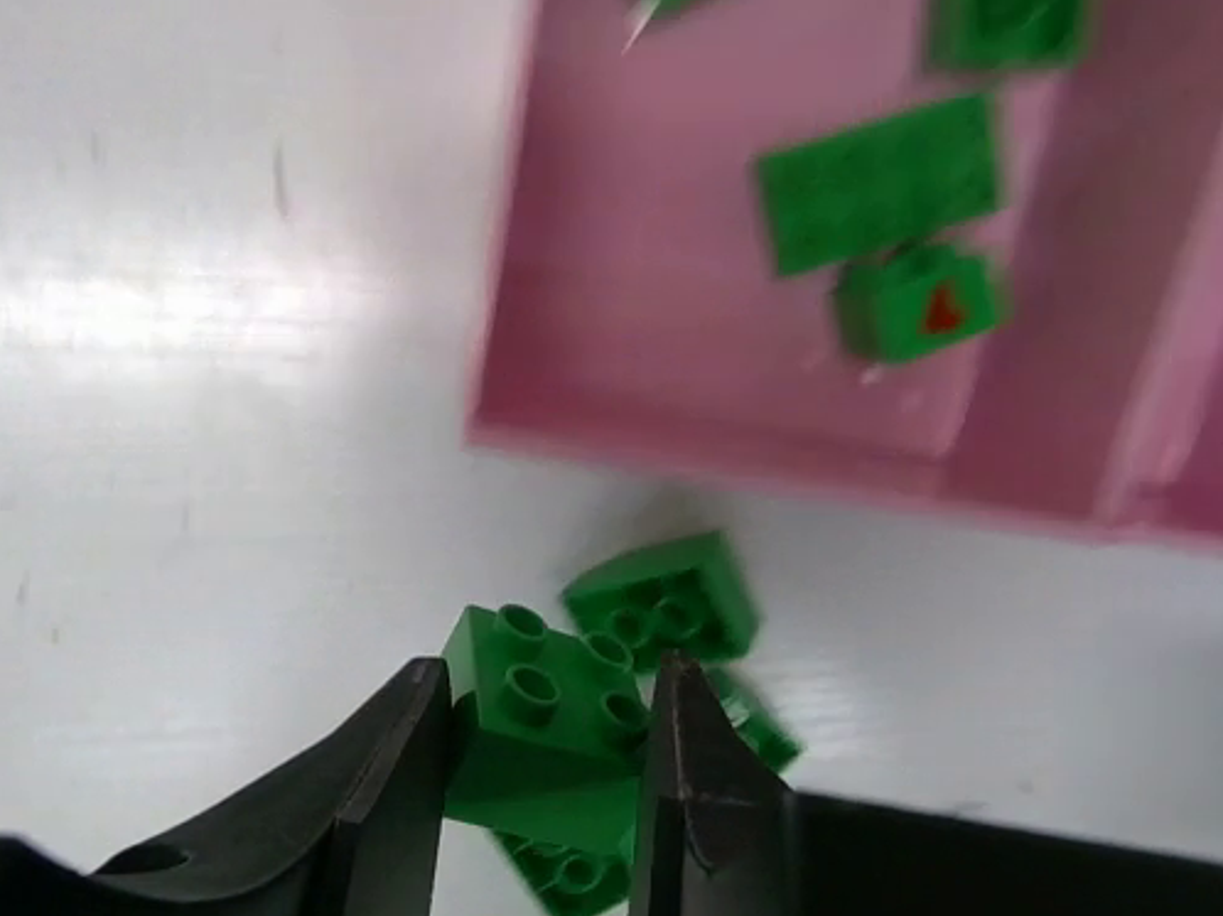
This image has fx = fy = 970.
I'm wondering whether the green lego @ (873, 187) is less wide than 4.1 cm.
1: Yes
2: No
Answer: 1: Yes
